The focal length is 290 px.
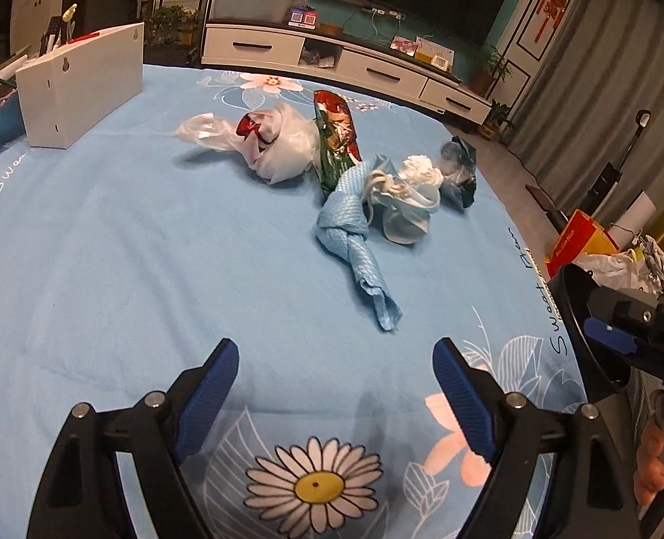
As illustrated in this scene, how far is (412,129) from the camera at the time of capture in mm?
426

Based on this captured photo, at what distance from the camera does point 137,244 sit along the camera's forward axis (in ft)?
0.56

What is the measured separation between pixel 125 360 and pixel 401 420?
16.5 centimetres

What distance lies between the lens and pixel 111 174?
199 millimetres

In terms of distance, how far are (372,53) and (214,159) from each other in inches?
66.55

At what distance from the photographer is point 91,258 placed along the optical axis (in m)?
0.15

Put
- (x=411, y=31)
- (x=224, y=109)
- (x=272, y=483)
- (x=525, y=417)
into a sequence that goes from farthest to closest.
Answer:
(x=411, y=31) → (x=224, y=109) → (x=272, y=483) → (x=525, y=417)

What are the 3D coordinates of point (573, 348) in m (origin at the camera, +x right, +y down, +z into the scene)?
(0.278, 0.092, 0.234)

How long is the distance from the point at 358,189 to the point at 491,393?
17.9cm

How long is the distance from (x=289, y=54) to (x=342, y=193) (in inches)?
65.70

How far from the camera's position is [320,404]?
0.15m

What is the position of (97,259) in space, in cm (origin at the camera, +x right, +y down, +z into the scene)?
(-16.4, -0.6, 15.2)

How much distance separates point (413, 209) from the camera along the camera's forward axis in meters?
0.21

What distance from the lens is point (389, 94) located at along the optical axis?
5.296 ft

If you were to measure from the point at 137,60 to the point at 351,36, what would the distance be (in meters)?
1.76

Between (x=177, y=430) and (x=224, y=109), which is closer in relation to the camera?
(x=177, y=430)

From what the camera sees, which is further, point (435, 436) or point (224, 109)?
point (224, 109)

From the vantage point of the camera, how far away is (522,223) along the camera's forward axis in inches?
51.29

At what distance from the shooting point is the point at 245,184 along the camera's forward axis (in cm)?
23.4

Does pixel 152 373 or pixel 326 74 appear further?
pixel 326 74

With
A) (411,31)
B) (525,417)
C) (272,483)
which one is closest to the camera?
(525,417)

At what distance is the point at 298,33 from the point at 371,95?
0.65m

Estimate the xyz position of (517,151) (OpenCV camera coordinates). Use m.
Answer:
(1.710, -1.083, 2.082)
